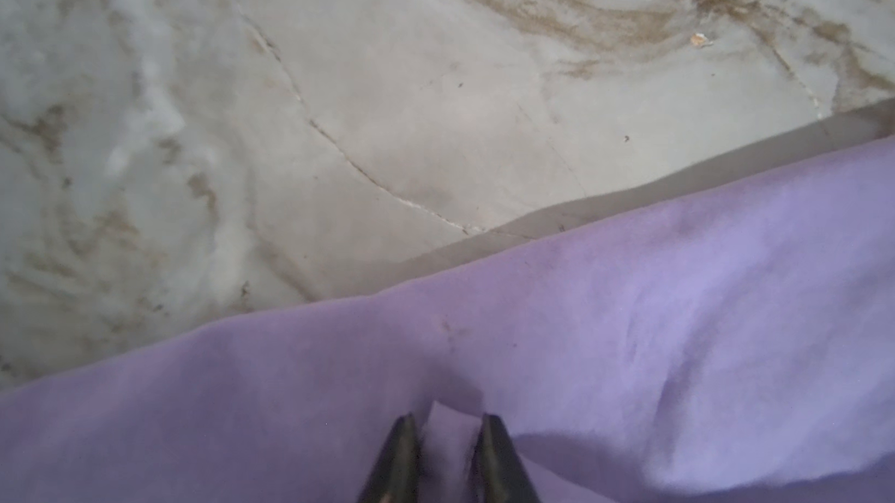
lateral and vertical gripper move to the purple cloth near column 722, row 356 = right: 0.074 m, then up: 0.015 m
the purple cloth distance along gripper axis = 0.012 m
